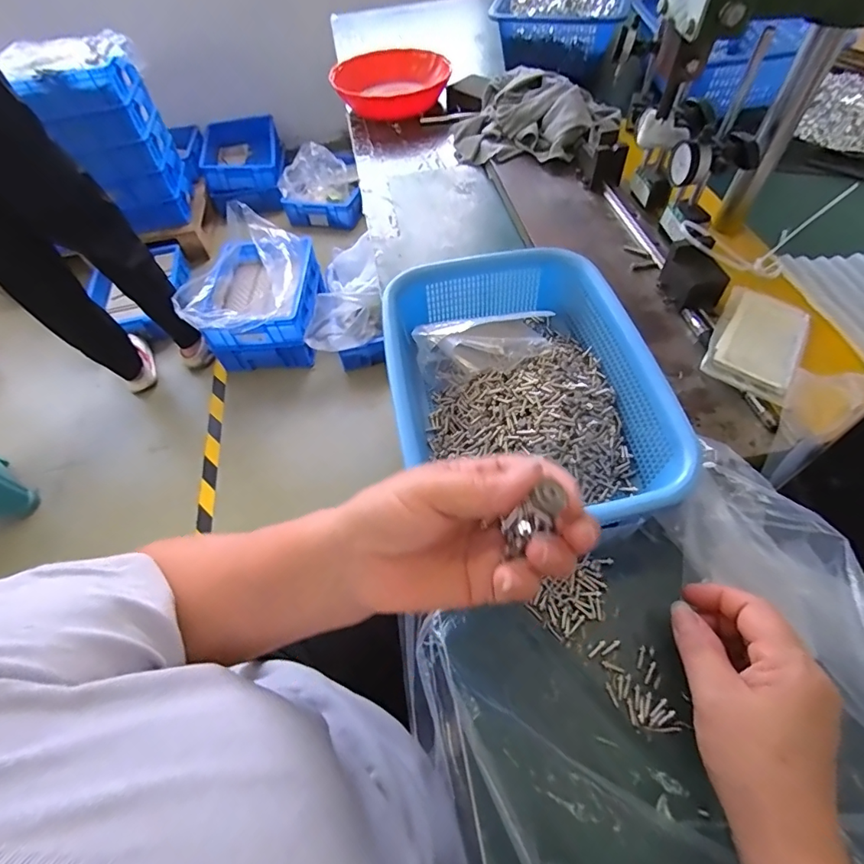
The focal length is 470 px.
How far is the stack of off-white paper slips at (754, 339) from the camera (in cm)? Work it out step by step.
Endpoints: (776, 299), (738, 389)
True size ≈ 9.0 cm
Size in the image = √((776 − 738)² + (389 − 299)²) = 98 px
Depth = focal length × true size ÷ size in the image = 470 × 9.0 ÷ 98 = 43.2 cm
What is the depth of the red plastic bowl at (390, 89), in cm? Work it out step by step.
Endpoints: (328, 78), (449, 78)
True size ≈ 21.7 cm
Size in the image = 449 − 328 = 121 px
Depth = focal length × true size ÷ size in the image = 470 × 21.7 ÷ 121 = 84.3 cm
